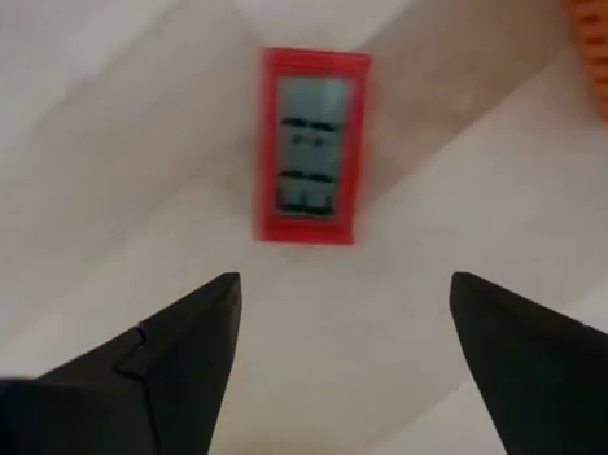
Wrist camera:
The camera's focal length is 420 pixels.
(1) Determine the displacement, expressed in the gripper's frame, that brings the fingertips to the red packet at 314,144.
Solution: Left: 0.010 meters, then up: 0.030 meters, then forward: 0.044 meters.
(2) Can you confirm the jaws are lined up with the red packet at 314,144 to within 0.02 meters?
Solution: No.
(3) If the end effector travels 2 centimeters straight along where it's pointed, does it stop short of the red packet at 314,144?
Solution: Yes.
